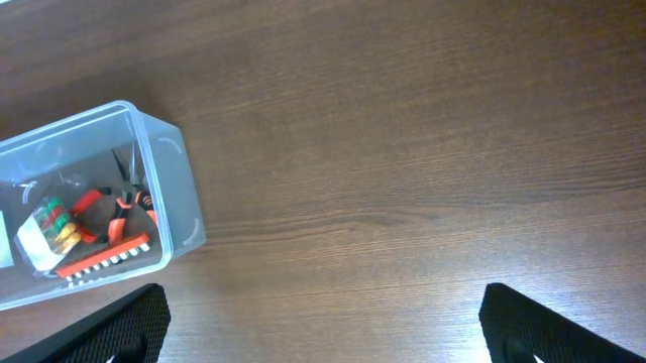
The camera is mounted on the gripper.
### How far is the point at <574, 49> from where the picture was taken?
14.0 inches

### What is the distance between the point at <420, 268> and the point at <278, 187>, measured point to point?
7.8 inches

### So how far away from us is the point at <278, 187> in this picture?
16.4 inches

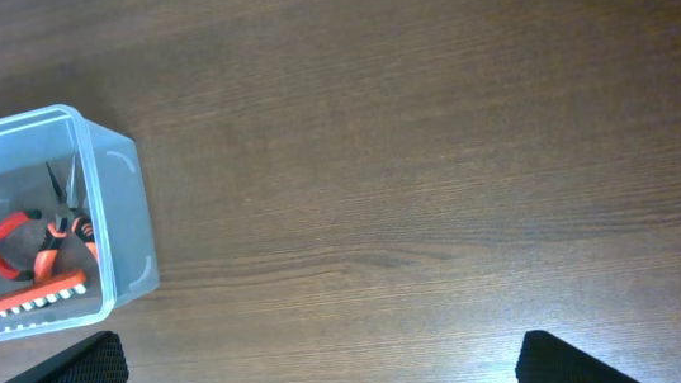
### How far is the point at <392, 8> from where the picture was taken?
16.1 inches

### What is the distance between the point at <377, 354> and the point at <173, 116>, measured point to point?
12.6 inches

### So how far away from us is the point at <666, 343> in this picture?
14.4 inches

